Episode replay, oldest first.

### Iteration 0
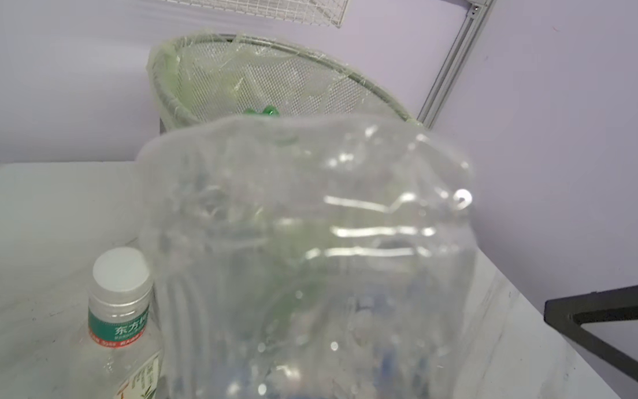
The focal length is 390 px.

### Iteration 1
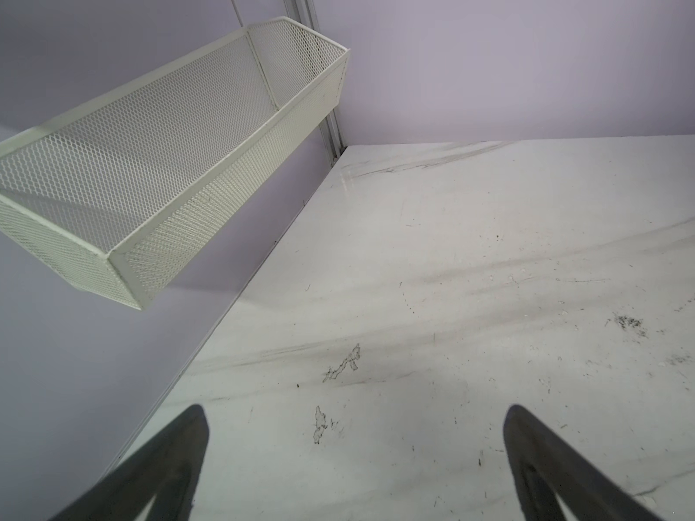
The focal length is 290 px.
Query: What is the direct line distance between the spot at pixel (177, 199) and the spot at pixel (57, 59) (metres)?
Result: 0.185
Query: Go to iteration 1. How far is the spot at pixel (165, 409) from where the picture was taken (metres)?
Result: 0.312
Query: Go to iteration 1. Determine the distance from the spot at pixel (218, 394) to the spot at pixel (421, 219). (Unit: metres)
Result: 0.309
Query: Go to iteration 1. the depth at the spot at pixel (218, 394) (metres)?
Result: 0.306
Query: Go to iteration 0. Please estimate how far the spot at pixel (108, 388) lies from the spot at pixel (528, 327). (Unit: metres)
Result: 0.641
